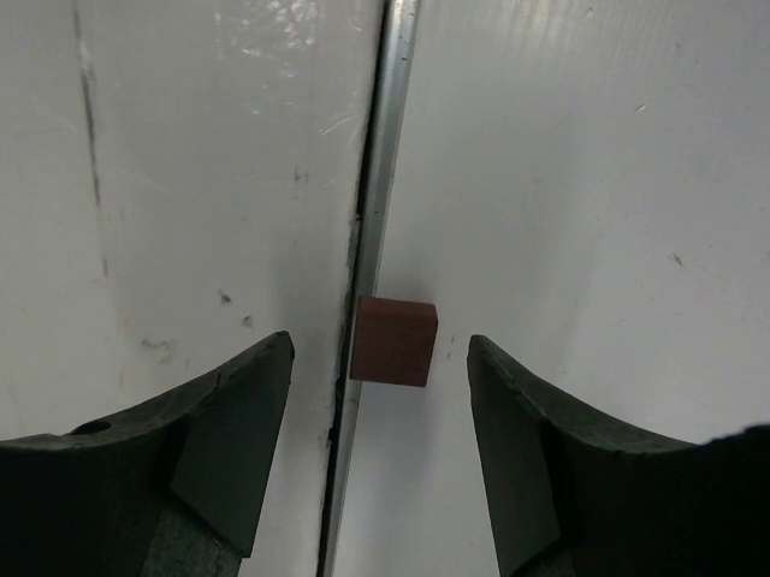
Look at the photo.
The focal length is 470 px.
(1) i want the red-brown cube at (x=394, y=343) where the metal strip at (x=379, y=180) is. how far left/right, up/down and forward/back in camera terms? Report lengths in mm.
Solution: left by 5 millimeters, up by 57 millimeters, back by 11 millimeters
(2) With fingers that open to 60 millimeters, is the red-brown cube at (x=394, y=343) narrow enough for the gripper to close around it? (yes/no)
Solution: yes
